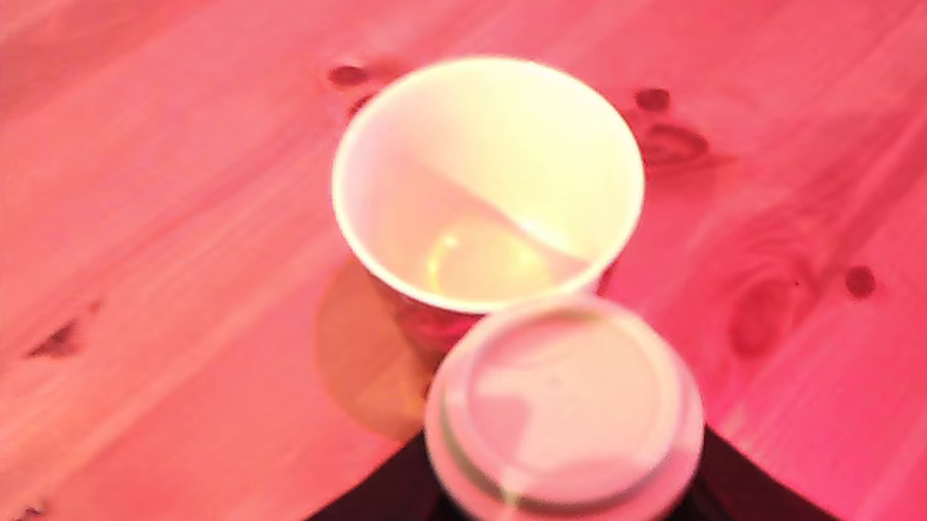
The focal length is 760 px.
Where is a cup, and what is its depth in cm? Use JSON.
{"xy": [486, 183], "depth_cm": 25.7}
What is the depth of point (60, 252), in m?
0.272
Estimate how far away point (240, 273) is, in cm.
27.0
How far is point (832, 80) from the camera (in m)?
0.321
